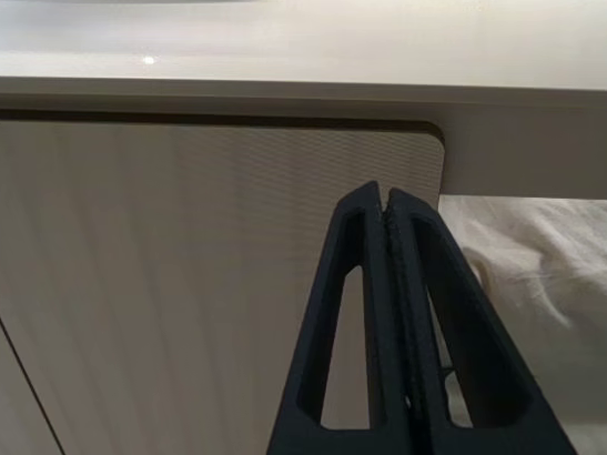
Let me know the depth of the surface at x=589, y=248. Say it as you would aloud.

Eight hundred twenty-one millimetres

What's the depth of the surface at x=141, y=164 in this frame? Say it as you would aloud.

Five hundred fifty-six millimetres

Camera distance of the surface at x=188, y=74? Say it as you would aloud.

Five hundred sixteen millimetres

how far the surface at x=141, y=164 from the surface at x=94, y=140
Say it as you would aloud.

Thirty-eight millimetres

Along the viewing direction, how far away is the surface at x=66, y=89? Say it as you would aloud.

Five hundred twenty-one millimetres

